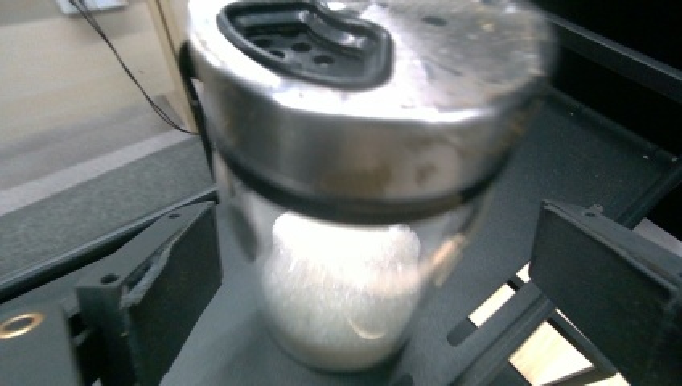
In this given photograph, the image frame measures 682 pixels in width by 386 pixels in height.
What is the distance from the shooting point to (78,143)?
1484mm

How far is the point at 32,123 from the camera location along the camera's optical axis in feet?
5.069

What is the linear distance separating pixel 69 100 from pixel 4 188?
516 millimetres

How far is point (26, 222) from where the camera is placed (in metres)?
1.227

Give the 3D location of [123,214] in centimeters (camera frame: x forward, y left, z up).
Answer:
(128.2, 80.6, -7.9)

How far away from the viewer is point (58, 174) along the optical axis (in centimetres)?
136.9

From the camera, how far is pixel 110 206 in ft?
4.267

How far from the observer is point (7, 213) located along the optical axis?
1246 mm

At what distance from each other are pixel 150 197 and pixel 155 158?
21.2cm

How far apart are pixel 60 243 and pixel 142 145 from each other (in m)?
0.507

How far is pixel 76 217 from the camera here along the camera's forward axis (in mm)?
1256

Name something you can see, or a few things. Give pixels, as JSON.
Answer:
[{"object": "shaker", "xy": [354, 161]}]

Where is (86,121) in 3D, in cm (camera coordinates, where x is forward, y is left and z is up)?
(158.1, 116.5, 32.9)

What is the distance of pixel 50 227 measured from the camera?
48.16 inches
